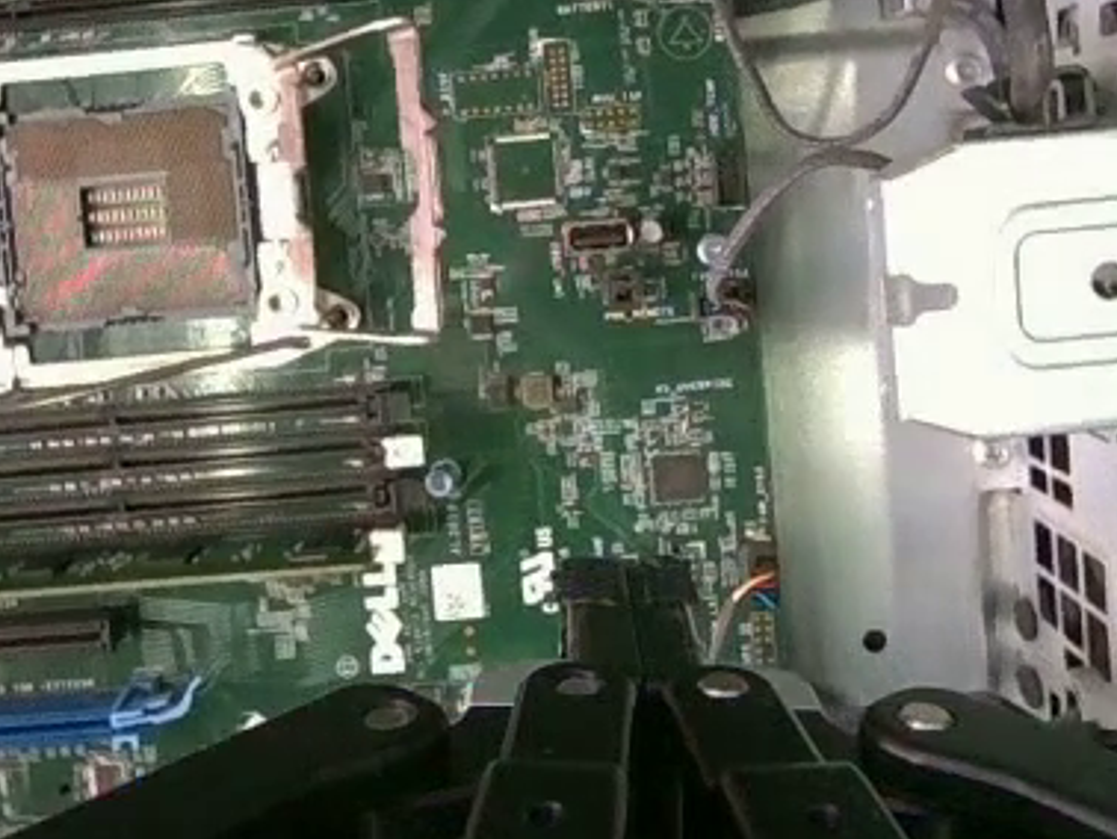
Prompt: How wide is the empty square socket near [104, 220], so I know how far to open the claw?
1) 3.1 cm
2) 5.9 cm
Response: 2) 5.9 cm

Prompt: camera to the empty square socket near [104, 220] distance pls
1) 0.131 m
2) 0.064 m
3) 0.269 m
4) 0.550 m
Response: 3) 0.269 m

